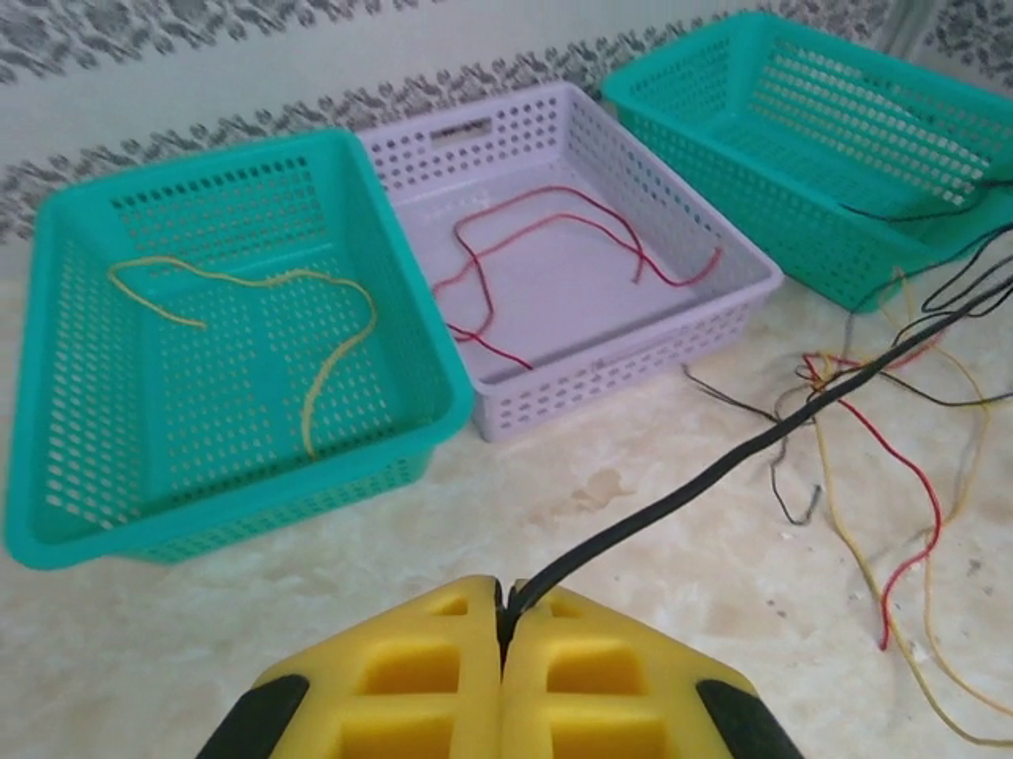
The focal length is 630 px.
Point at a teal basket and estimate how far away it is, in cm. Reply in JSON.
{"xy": [793, 125], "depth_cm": 70.2}
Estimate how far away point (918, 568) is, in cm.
40.7
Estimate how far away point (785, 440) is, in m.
0.471
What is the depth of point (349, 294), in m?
0.566
